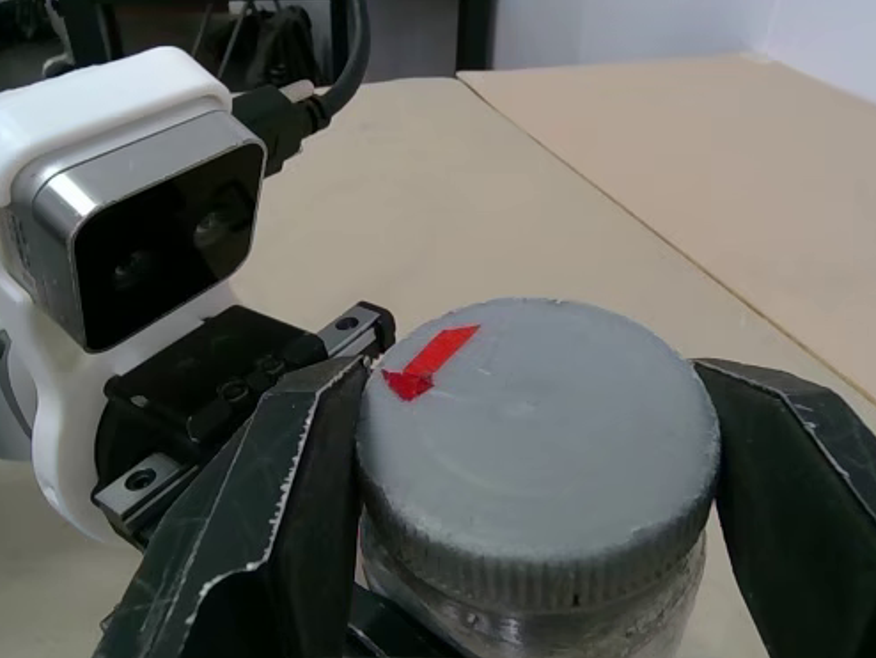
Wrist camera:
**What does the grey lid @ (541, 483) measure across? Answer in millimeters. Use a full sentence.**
A grasp on the grey lid @ (541, 483) requires a jaw opening of about 44 millimeters.

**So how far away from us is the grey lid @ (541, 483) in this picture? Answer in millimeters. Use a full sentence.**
Looking through the camera, the grey lid @ (541, 483) is about 82 millimeters away.

